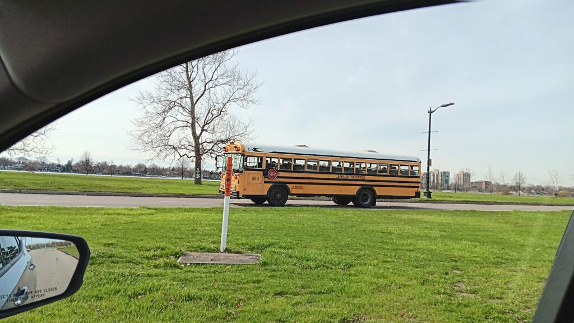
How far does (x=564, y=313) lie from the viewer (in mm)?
1336

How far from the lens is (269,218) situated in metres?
10.3

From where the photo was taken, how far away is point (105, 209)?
11055 mm

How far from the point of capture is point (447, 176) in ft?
15.4

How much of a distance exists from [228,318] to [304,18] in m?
2.84

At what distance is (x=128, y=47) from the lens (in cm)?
139

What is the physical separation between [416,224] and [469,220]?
291 centimetres

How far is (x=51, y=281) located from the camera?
1.57m

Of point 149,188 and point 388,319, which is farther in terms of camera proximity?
point 149,188

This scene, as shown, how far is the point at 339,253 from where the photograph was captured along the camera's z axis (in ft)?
20.1

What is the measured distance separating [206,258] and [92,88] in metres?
4.43

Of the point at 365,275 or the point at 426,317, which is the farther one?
the point at 365,275

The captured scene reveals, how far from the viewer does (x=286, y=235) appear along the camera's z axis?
7598 mm

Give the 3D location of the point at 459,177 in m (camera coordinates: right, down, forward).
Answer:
(1.74, 0.16, 3.81)

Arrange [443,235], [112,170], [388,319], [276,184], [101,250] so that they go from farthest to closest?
[276,184]
[443,235]
[101,250]
[112,170]
[388,319]

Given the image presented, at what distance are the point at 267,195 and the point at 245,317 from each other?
11.9 metres

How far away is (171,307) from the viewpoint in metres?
3.57

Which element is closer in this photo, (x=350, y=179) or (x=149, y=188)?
(x=350, y=179)

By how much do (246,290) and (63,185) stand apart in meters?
17.9

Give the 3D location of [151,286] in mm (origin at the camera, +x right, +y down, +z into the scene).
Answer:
(-1472, 1362, 4113)

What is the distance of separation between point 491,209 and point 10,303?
19459 mm

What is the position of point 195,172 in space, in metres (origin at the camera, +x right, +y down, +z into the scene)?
(-5.78, 0.73, 23.98)

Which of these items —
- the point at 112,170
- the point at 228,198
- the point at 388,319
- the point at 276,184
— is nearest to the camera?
the point at 388,319
